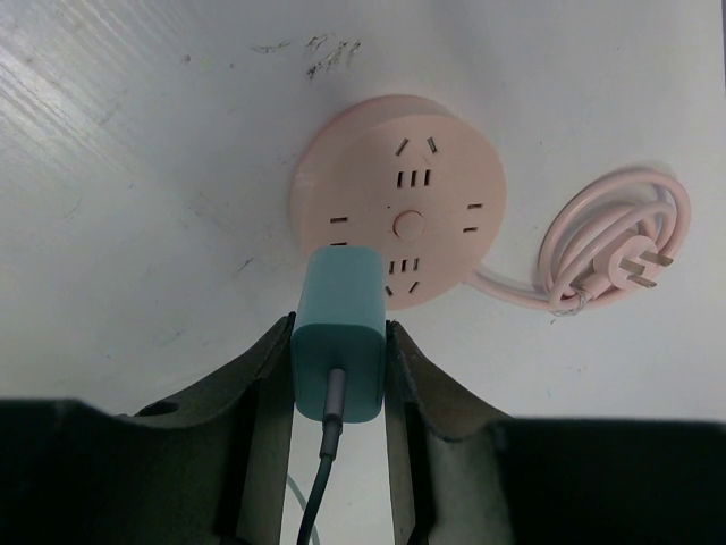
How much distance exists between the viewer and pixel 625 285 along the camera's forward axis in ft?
0.945

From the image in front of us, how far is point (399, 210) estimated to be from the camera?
198 millimetres

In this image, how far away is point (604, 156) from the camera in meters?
0.250

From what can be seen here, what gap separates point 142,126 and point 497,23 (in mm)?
156

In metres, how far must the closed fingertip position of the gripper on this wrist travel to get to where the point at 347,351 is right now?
0.039

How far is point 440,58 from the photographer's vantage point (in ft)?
0.634

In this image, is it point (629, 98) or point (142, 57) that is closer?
point (142, 57)

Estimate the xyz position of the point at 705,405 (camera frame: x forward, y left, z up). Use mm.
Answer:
(493, -386, -147)

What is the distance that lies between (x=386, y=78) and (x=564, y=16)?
0.285 feet

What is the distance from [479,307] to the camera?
29.4 cm

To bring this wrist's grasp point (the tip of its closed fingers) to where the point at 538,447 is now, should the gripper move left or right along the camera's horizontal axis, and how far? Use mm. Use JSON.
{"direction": "right", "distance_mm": 19}

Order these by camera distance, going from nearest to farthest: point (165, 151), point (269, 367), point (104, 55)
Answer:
point (269, 367), point (104, 55), point (165, 151)

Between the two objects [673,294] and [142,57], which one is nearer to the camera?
[142,57]

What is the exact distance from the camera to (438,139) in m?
0.184

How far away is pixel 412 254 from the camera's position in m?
0.215

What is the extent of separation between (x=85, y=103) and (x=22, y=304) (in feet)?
0.334

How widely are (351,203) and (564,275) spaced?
0.150 metres

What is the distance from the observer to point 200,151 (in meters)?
0.187

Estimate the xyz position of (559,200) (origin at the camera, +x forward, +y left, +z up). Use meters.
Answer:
(0.259, -0.116, 0.044)

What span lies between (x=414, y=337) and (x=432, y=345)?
1.8cm

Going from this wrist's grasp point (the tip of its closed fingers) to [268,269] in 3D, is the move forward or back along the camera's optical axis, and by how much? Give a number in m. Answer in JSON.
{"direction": "forward", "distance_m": 0.081}

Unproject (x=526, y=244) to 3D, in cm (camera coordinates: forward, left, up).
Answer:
(27.2, -10.2, 1.9)

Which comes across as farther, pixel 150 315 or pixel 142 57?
pixel 150 315

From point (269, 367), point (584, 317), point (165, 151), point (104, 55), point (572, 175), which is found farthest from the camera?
point (584, 317)

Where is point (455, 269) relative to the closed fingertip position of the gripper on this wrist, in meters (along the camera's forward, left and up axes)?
(0.079, -0.054, 0.021)

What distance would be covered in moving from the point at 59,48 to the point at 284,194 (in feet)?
0.322

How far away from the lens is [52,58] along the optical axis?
0.155 metres
